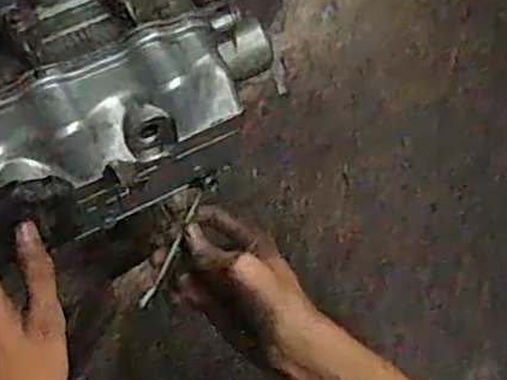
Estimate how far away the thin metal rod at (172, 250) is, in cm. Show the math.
Edge pixels: (193, 189), (147, 306)
Actual span ≈ 9.1 cm
Span in pixels = √((193 − 147)² + (306 − 189)²) = 126 px
Focal length ≈ 710 px
Distance = focal length × actual span / span in pixels = 710 × 9.1 / 126 = 51.3 cm
